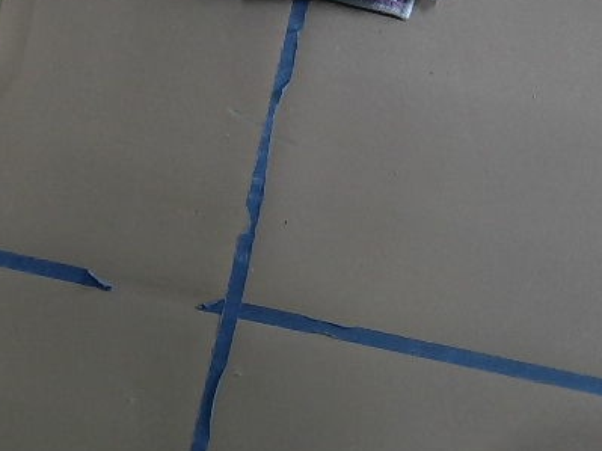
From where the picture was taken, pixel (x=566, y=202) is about 42.8 centimetres away.
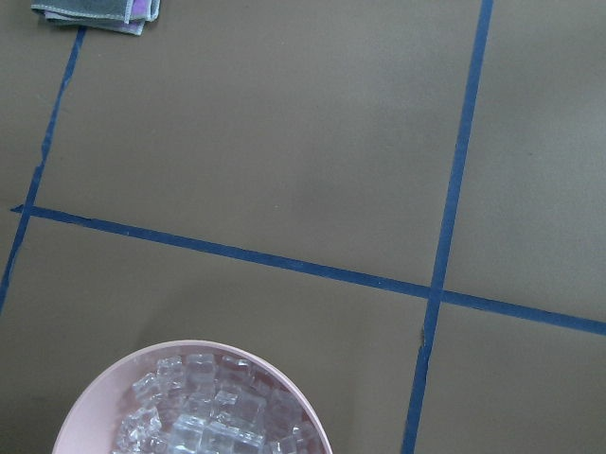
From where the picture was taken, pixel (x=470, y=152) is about 38.6 centimetres away.
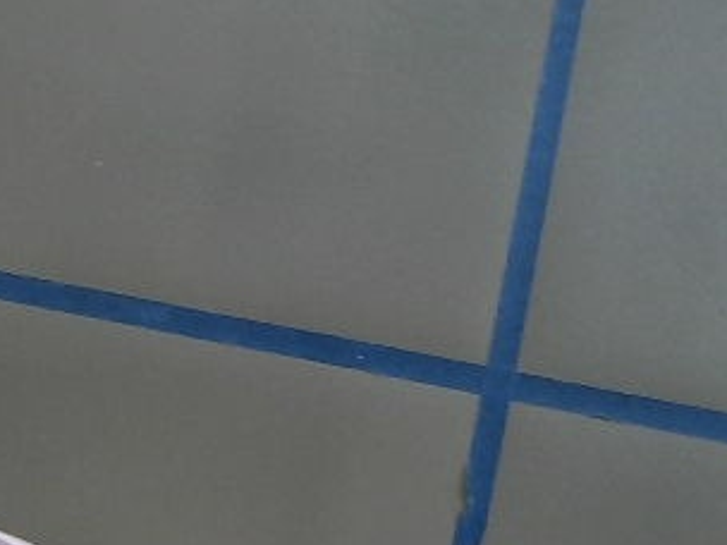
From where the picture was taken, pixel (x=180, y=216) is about 38.8 centimetres away.
